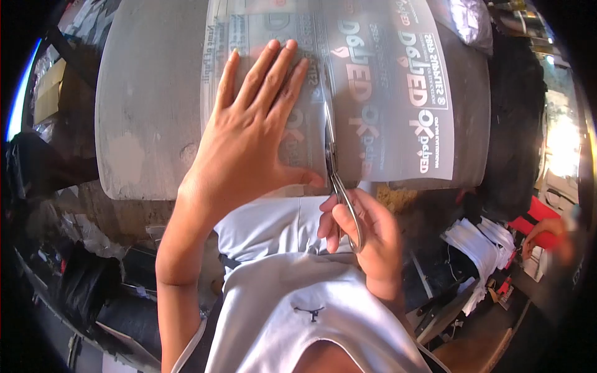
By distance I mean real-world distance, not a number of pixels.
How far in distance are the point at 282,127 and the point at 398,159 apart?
16.5cm

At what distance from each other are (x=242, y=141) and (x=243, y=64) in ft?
0.324

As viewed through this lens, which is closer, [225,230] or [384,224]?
[384,224]

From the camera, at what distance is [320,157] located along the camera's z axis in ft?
0.786

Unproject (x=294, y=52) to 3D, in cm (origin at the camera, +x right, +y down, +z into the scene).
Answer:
(-0.6, -15.0, 18.5)

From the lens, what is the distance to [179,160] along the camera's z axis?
0.664 ft

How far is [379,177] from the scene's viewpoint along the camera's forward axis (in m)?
0.252

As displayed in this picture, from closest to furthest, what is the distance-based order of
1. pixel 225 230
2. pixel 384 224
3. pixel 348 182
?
pixel 384 224 < pixel 348 182 < pixel 225 230

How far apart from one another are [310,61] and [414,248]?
1.767m

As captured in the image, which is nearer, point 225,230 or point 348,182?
point 348,182

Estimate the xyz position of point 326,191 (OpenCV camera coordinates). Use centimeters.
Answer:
(3.5, 1.2, 25.1)

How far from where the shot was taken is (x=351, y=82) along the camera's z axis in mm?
207

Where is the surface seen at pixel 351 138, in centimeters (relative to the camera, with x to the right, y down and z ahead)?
(6.5, -5.5, 22.9)

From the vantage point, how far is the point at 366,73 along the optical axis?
0.207 m

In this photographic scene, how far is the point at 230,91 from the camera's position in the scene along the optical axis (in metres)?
0.185

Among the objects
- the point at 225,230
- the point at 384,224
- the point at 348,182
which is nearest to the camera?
the point at 384,224

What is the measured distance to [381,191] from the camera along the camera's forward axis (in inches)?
49.19

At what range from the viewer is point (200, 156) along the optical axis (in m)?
0.169

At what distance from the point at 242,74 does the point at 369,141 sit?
175mm

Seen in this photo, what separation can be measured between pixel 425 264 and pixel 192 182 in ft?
6.716

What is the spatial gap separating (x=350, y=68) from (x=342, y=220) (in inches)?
7.18

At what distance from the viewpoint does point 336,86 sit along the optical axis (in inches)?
8.08

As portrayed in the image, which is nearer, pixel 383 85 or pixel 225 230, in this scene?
pixel 383 85
